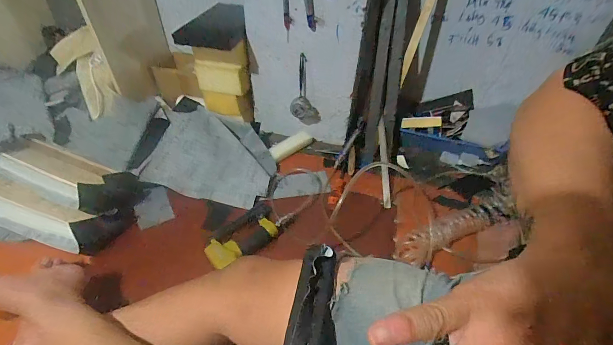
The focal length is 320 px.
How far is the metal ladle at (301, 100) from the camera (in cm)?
95.5
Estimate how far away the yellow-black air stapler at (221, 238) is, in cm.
77.3
